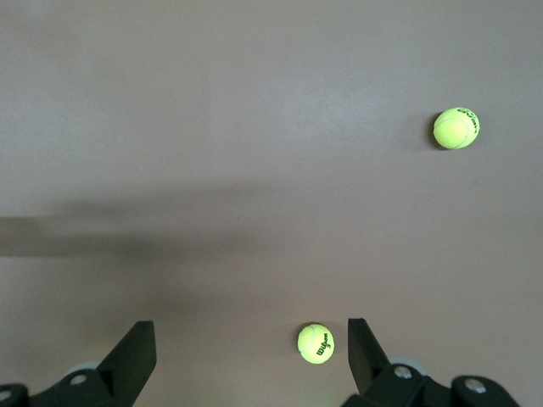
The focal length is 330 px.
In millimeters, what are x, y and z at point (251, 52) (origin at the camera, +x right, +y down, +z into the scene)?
(-37, -259, 554)

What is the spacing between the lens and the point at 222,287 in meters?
0.637

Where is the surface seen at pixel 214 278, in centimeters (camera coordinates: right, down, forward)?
(-11.4, 14.2, 63.3)

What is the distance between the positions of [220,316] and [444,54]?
62.5 centimetres

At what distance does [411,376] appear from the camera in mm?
101

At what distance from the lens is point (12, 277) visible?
2.098ft

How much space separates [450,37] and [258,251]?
1.631 feet

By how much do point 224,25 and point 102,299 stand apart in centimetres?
56.1

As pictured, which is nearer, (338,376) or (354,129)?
(354,129)

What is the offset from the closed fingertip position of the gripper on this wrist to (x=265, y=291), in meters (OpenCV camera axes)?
(-0.004, 0.108, 0.473)

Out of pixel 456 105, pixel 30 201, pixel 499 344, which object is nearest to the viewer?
pixel 456 105

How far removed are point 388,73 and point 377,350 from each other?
1.777 ft

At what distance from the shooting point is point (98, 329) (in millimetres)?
659

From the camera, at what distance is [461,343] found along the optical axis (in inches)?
25.62

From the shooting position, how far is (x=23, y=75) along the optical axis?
1.861 feet

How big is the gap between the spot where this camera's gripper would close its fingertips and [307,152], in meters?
0.453

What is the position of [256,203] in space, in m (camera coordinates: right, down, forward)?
(-0.031, -0.002, 0.604)

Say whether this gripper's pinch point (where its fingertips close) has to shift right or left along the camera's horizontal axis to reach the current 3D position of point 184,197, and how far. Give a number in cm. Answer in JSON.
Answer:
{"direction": "left", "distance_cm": 15.3}

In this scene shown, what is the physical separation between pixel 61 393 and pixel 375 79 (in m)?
0.585

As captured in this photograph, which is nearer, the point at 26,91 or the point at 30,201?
the point at 26,91

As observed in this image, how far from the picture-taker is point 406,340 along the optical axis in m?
0.652

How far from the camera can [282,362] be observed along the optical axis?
666 millimetres

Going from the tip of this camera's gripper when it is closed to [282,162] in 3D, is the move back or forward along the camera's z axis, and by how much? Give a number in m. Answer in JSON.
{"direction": "forward", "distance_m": 0.424}

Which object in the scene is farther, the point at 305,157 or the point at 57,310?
the point at 57,310

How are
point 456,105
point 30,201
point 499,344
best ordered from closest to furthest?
point 456,105
point 30,201
point 499,344

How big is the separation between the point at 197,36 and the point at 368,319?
1.995 feet

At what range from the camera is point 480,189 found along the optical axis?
1.939 ft
